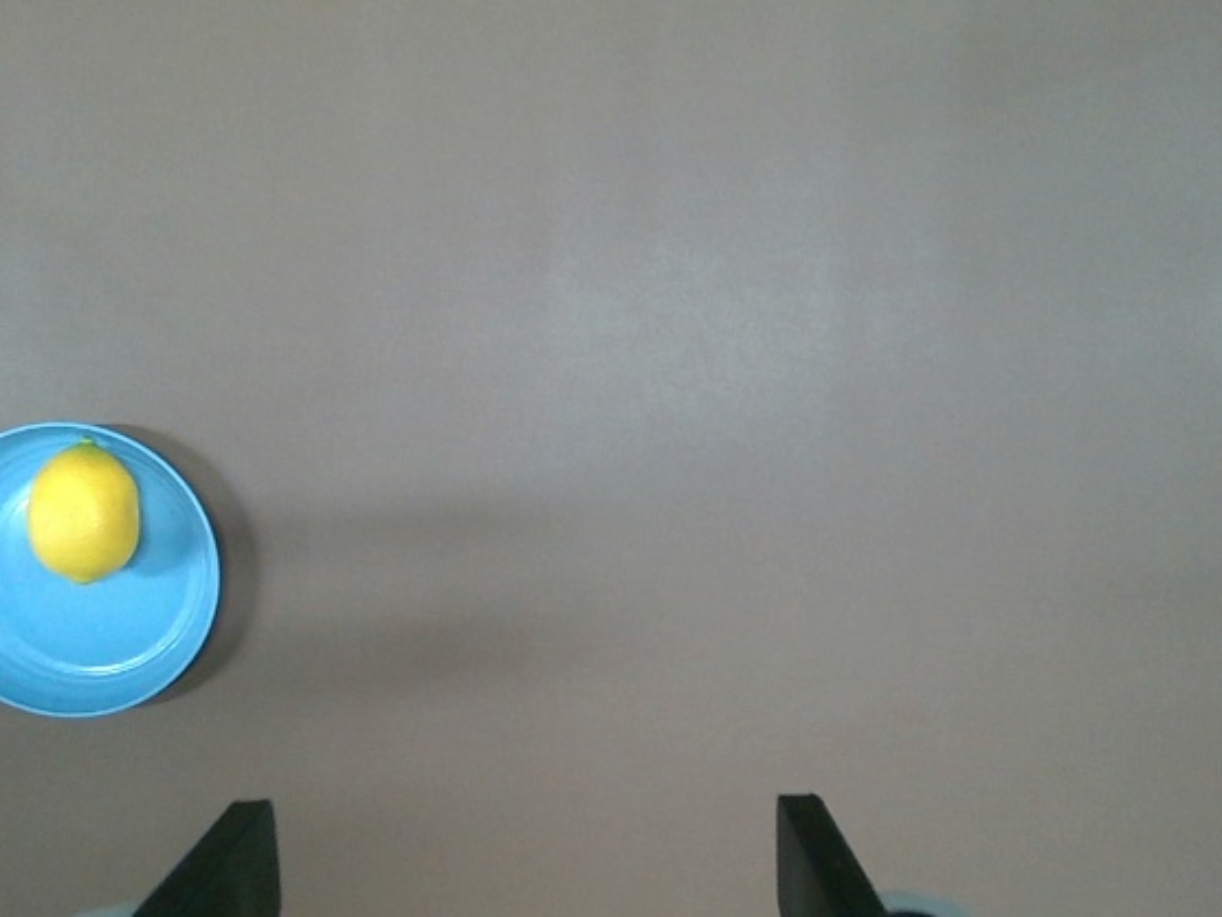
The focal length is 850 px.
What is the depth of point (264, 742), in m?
0.60
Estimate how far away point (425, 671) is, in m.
0.60
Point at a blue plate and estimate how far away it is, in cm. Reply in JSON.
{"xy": [56, 647], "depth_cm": 57.7}
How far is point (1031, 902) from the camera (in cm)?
63.2
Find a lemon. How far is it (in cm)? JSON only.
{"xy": [84, 500], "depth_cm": 52.0}
